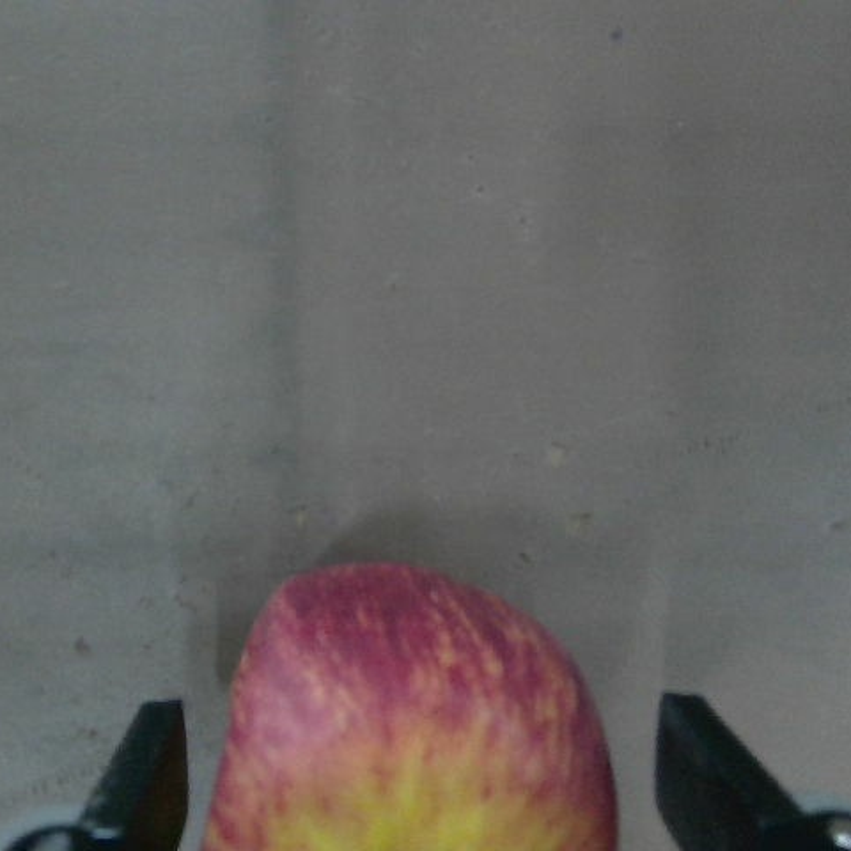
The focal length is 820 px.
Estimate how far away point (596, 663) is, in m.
0.159
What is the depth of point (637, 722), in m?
0.159
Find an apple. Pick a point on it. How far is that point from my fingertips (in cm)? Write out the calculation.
Where the fingertips would meet: at (419, 728), depth ≈ 16.0 cm
Apple: at (410, 717), depth ≈ 10.2 cm
Forward = object depth - fingertip depth = 10.2 - 16.0 = -5.8 cm
Right of the fingertips ≈ -0.5 cm
Down from the fingertips ≈ -2.3 cm
Straight-line distance = √(forward² + right² + down²) = √((-5.8)² + (-0.5)² + (-2.3)²) = 6.3 cm
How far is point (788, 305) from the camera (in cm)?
15.4
